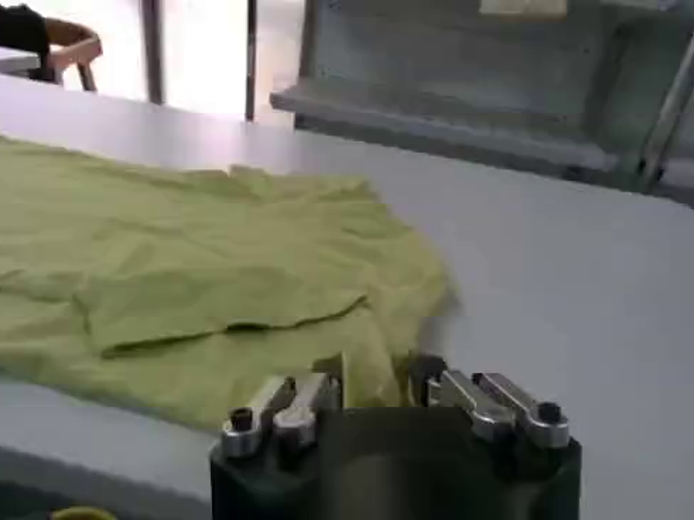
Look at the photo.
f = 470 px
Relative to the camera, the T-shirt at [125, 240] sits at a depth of 14 inches.
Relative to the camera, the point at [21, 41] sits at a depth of 68 inches.
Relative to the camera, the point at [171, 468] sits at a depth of 8 inches.
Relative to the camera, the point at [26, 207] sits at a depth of 15 inches.
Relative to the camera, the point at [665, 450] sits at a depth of 9 inches.
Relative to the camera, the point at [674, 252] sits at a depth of 19 inches.
